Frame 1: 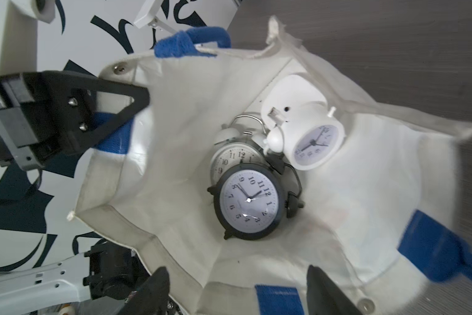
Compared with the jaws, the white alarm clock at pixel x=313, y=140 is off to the right.
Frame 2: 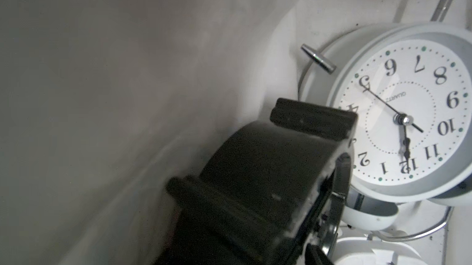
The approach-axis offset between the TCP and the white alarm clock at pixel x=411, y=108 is 4 inches.
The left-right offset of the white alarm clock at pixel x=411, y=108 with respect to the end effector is 5 inches right.
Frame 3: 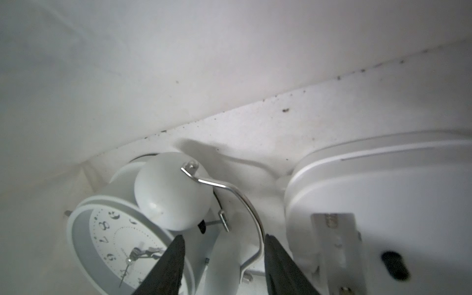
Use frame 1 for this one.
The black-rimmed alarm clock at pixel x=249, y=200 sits 8 inches from the gripper's fingertips.
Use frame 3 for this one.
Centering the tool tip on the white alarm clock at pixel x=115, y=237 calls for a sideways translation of 3 inches left.
